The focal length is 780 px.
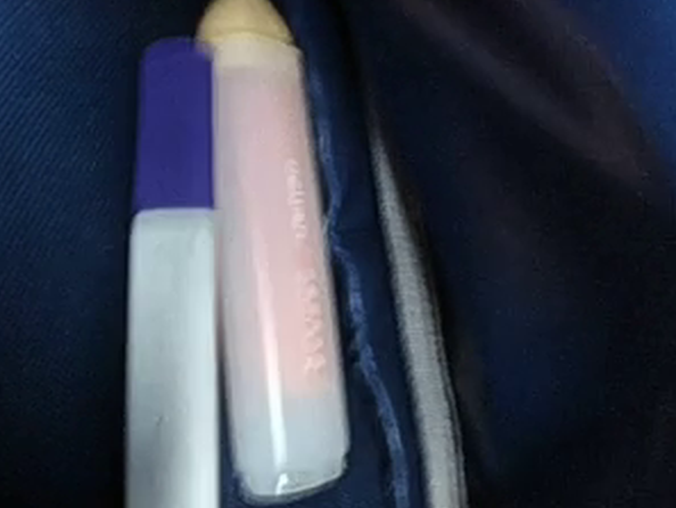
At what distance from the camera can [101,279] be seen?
97mm

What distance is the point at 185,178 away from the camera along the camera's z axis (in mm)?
100

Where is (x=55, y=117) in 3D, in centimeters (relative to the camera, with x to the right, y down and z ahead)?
(-3.5, -1.7, 9.3)

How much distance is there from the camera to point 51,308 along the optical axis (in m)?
0.089

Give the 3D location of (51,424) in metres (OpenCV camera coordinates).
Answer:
(-0.033, 0.020, 0.086)

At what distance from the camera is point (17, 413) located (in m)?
0.083

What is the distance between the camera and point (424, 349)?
137 millimetres

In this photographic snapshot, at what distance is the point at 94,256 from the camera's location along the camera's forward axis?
0.097 metres

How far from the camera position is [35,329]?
0.285 ft

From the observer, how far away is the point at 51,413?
86mm

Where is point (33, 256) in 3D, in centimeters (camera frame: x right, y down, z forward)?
(-3.6, 0.0, 8.8)

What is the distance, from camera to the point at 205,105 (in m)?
0.105
